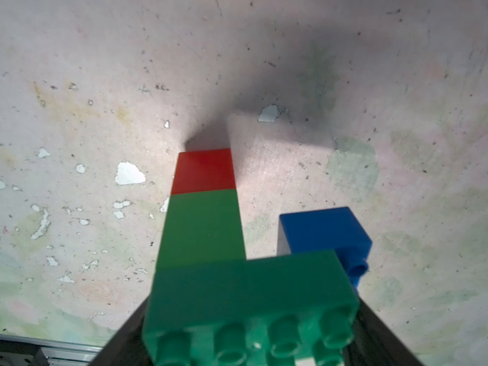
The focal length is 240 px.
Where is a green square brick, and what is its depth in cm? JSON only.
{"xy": [269, 311], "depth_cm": 6.2}
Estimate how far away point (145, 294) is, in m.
0.23
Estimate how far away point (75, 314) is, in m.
0.25
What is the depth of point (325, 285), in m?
0.07
